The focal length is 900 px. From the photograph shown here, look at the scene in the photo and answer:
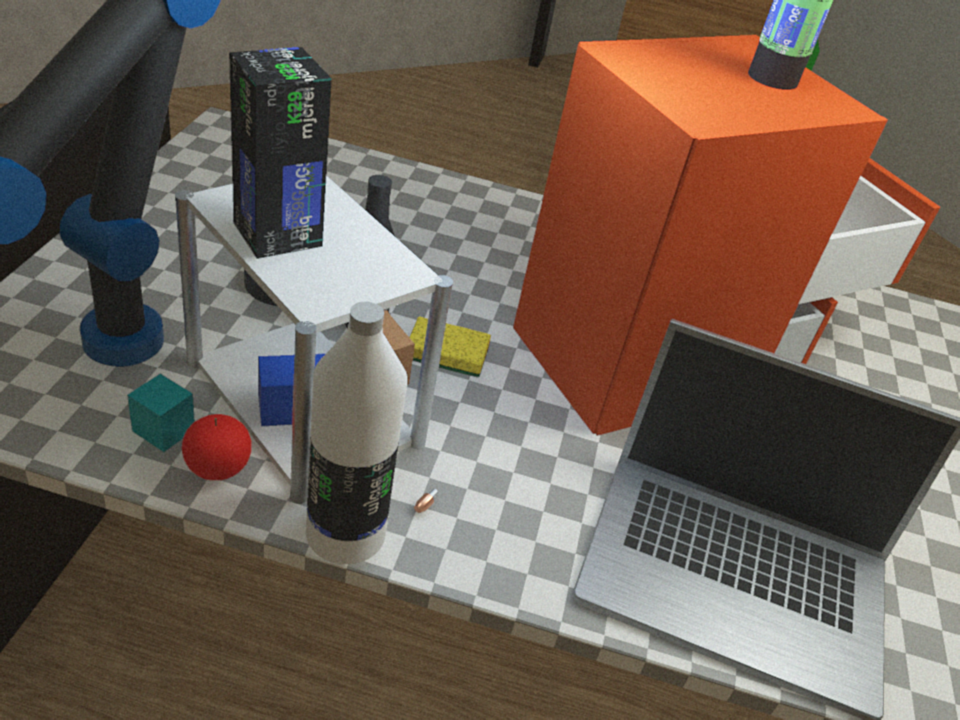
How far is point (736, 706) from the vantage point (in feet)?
6.012

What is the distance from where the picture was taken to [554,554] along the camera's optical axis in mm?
1022

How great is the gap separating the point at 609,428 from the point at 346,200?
44.5 centimetres

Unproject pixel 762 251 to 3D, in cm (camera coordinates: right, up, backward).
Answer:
(33.7, 12.9, -107.7)

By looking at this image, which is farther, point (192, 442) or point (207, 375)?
point (207, 375)

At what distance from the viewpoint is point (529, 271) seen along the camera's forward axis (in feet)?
4.097

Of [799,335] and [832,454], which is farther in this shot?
[799,335]

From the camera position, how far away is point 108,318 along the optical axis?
110.8cm

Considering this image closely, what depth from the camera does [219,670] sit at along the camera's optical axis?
1.718 m

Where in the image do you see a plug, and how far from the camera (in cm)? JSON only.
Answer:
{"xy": [425, 501], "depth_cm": 103.1}

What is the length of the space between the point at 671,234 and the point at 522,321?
355mm

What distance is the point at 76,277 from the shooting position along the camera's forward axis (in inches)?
49.45

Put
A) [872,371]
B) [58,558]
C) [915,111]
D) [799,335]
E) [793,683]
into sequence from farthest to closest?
1. [915,111]
2. [58,558]
3. [872,371]
4. [799,335]
5. [793,683]

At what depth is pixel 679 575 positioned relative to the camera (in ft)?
3.321

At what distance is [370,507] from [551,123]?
120.51 inches

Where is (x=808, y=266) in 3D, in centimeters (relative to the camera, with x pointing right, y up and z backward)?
(41.6, 11.8, -114.3)

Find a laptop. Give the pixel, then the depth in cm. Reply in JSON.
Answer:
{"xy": [763, 515], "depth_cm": 110.2}

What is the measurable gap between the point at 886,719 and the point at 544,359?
0.594 metres

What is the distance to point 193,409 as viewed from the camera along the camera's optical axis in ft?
3.466
